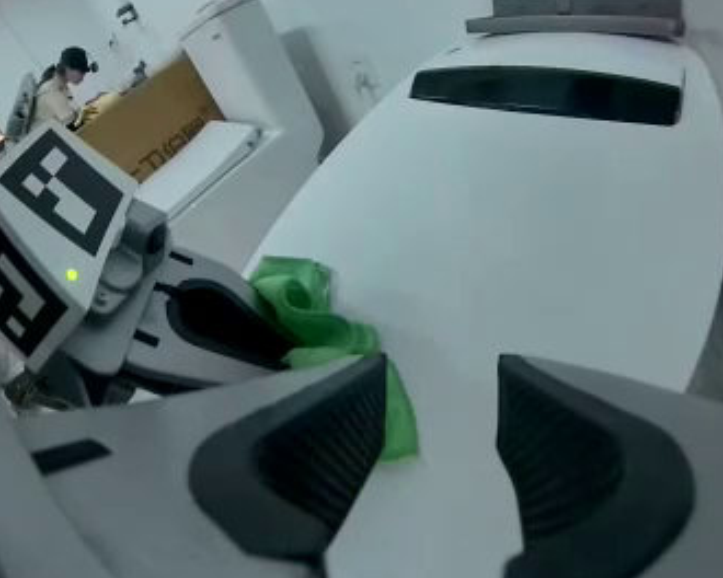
Which of these two is further from the camera: pixel x=588, y=316, the cloth @ x=305, y=303?
Answer:
The cloth @ x=305, y=303
Which of these two is further from the camera: pixel x=191, y=147, pixel x=463, y=379?
Answer:
Pixel x=191, y=147
Which of these two is further from the camera: pixel x=450, y=482, pixel x=334, y=222?
Answer:
Pixel x=334, y=222
Find the distance between pixel x=158, y=270 and the camera.
Answer:
19.5 centimeters
Please report the distance between the lens and pixel x=721, y=16.
Answer:
15.7 centimeters
Please estimate how far the cloth @ x=305, y=303 lies from pixel x=158, y=270.
Answer:
9.5 centimeters
Judging from the image, how far is pixel x=463, y=379 from pixel x=721, y=16?
Answer:
52.6 centimeters
